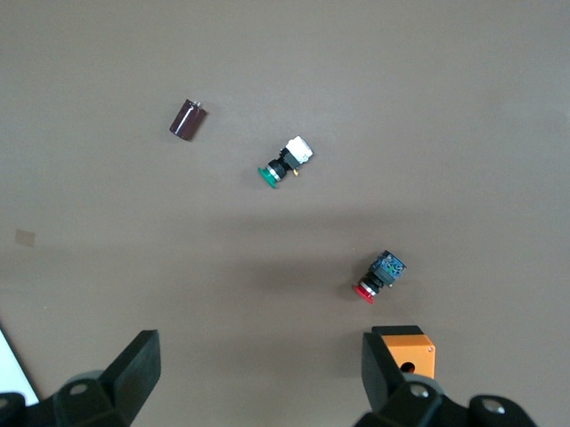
distance from camera to the surface at column 111, row 315	549 mm
true distance the surface at column 161, row 244 to the surface at column 510, row 74	573 mm
lens-to-surface at column 510, row 74 distance	491 mm
the surface at column 161, row 244 depth	531 mm
camera depth of the surface at column 548, row 337	550 mm
est. distance the surface at column 109, row 153 to the surface at column 548, row 337	746 mm
